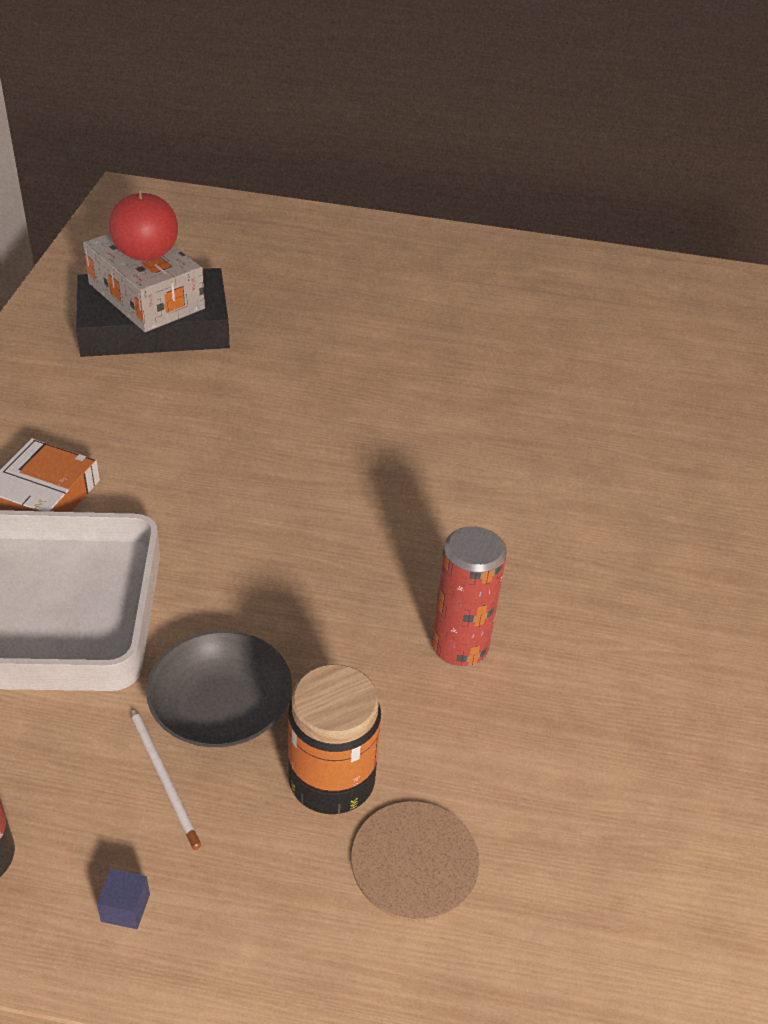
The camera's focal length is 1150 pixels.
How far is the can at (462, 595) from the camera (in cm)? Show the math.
Real size: about 5.0 cm
Edges: (438, 592), (497, 600)
Size in the image = sqrt((497 - 438)^2 + (600 - 592)^2) = 60 px
Depth = focal length * real size / size in the image = 1150 * 5.0 / 60 = 95.8 cm
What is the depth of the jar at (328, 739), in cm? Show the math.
Real size: about 6.9 cm
Edges: (288, 739), (378, 739)
Size in the image = 378 - 288 = 90 px
Depth = focal length * real size / size in the image = 1150 * 6.9 / 90 = 88.2 cm
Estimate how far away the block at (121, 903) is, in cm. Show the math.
Real size: about 3.8 cm
Edges: (117, 924), (128, 872)
Size in the image = sqrt((128 - 117)^2 + (924 - 872)^2) = 53 px
Depth = focal length * real size / size in the image = 1150 * 3.8 / 53 = 82.5 cm
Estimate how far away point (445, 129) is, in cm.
363.4
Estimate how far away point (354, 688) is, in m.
0.878
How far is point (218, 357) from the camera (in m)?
1.354
